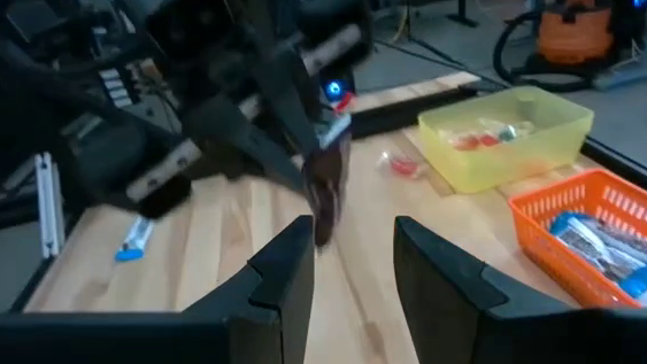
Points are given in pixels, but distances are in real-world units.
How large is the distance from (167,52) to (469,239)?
0.34m

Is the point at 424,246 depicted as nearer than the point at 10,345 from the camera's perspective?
No

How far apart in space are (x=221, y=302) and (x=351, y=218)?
16.24 inches

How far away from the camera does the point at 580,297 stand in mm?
313

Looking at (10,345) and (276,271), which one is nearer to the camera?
(10,345)

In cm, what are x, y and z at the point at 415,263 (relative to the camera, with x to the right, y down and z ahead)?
(2.1, 1.9, 8.7)

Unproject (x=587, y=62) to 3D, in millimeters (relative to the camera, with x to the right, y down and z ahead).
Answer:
(1910, -863, 2642)

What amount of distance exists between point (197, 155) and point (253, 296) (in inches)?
6.12

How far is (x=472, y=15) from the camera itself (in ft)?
14.02

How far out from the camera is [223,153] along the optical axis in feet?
0.67

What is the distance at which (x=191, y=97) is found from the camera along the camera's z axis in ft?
0.68

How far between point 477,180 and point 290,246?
0.42 meters

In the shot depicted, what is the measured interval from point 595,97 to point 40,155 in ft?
9.10

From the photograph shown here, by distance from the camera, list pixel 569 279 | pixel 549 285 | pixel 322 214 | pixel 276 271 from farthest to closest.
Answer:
1. pixel 549 285
2. pixel 569 279
3. pixel 322 214
4. pixel 276 271

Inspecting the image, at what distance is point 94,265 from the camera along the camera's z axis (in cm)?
48.6

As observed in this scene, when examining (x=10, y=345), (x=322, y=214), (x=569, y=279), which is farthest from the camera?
(x=569, y=279)

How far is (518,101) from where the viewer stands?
1.800ft

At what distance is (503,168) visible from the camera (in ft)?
1.47

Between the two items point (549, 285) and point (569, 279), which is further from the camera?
point (549, 285)

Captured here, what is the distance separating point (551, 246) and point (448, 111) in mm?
262

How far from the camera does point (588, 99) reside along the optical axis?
2.27m

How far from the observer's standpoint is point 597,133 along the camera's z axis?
76.73 inches

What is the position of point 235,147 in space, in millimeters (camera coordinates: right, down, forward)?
(-45, -18, 191)
